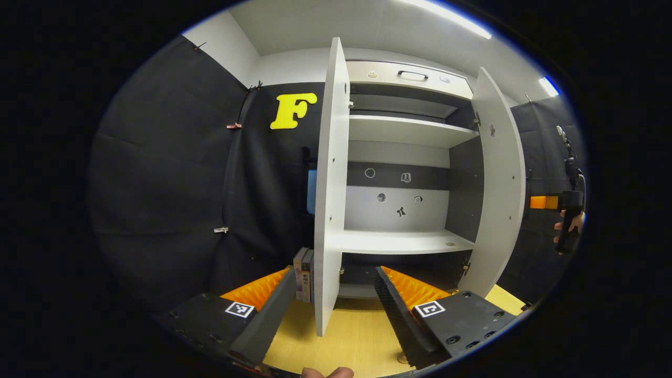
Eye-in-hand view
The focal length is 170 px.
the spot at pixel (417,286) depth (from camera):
10 centimetres
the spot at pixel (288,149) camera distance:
86 centimetres
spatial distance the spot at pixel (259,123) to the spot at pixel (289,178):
44 centimetres
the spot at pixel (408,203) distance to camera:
73 centimetres
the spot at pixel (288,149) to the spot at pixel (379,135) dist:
49 centimetres
